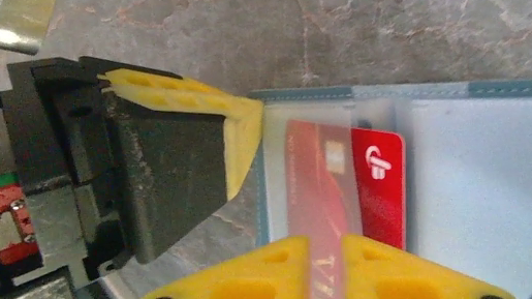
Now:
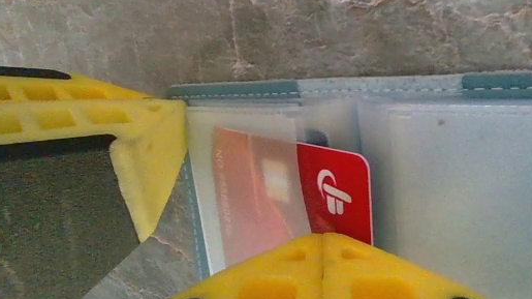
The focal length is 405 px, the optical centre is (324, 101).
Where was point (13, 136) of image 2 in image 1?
[163, 106]
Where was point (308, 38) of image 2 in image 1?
[361, 57]
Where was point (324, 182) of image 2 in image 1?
[371, 155]
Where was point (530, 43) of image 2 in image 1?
[515, 62]
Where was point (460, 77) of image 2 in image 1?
[467, 83]
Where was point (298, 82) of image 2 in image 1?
[352, 87]
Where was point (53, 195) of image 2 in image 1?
[185, 150]
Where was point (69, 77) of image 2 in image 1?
[182, 78]
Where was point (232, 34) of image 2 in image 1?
[304, 53]
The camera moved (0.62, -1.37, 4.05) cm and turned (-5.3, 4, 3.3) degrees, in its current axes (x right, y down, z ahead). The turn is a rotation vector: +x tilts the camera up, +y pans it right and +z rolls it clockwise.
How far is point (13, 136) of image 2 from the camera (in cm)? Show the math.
Match in image 1: (163, 106)
Lens distortion: small
With the camera's turn undone = (163, 106) rotated by (5.3, -4, -3.3) degrees = (128, 78)
Shift in x = 128 − 13 = 115 px
Pixels from centre = 128 − 324 = -196 px
Depth = (focal length × move right − pixels from centre × move ahead) / shift = (405 × 0.62 − (-196) × 4.05) / 115 = (251.1 − (-793.8)) / 115 = 1044.9 / 115 = 9.1 cm
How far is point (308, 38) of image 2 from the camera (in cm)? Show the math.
Match in image 1: (361, 57)
Lens distortion: small
With the camera's turn undone = (361, 57) rotated by (5.3, -4, -3.3) degrees = (329, 18)
Shift in x = 329 − 308 = 21 px
Pixels from centre = 329 − 324 = 5 px
Depth = (focal length × move right − pixels from centre × move ahead) / shift = (405 × 0.62 − 5 × 4.05) / 21 = (251.1 − 20.25) / 21 = 230.85 / 21 = 11.0 cm
